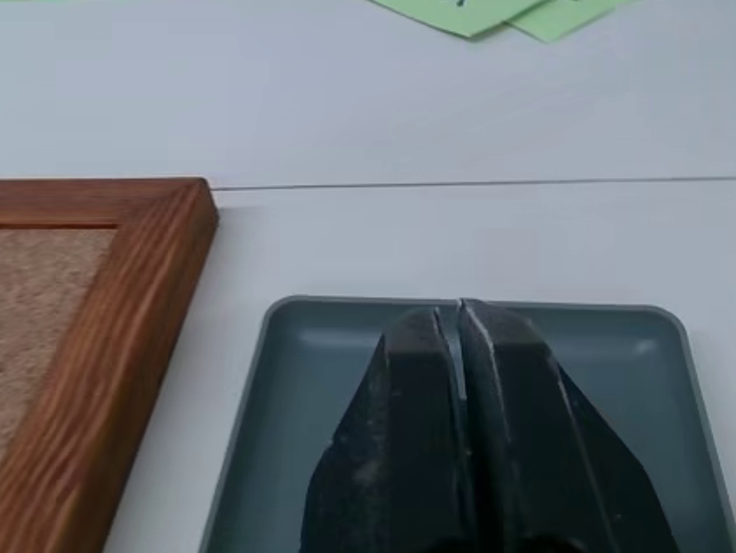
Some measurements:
lens-to-point column 633, row 335 distance (inches) ... 6
distance between the tray near column 663, row 361 and point column 689, row 459 (inches) ... 1
more distant: point column 13, row 193 or the tray near column 663, row 361 ... point column 13, row 193
3D dist point column 570, row 32 to point column 605, row 259 (inches) ... 5
distance to point column 570, row 32 minus distance to point column 689, row 459 (inches) ... 5
